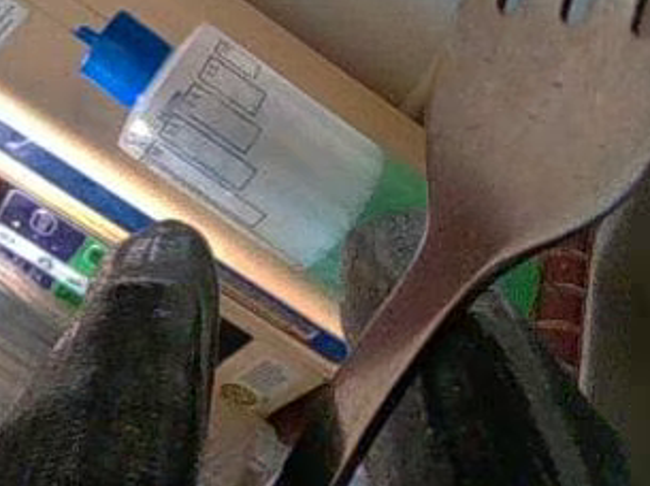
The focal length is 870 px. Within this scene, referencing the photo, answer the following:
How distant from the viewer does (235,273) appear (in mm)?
366

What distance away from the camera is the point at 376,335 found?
0.078 meters

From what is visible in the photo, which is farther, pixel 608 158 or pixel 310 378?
pixel 310 378

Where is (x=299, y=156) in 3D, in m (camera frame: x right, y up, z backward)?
(-0.010, 0.032, -0.313)

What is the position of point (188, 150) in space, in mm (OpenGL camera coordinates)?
(-50, 34, -307)

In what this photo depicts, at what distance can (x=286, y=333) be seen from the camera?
385 millimetres

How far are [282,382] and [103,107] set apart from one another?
0.160 meters

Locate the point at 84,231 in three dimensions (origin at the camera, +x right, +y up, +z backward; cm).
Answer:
(-10.8, 0.5, -37.4)

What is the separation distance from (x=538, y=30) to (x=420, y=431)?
4.0 cm

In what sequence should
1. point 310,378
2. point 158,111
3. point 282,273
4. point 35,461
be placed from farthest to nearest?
point 310,378, point 282,273, point 158,111, point 35,461

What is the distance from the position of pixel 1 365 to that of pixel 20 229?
6.5 cm

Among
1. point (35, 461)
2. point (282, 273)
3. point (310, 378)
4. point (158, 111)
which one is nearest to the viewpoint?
point (35, 461)

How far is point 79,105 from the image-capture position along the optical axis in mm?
340

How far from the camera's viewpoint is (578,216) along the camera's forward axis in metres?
0.073

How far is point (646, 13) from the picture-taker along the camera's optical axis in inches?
2.84

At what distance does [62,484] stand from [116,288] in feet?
0.069

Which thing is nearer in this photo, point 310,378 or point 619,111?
point 619,111

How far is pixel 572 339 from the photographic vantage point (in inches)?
13.09

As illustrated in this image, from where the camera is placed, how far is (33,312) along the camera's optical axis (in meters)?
0.399

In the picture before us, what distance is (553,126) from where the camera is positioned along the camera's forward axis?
0.078 metres

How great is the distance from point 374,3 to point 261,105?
0.586ft

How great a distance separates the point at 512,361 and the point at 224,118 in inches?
9.62

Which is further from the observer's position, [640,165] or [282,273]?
[282,273]
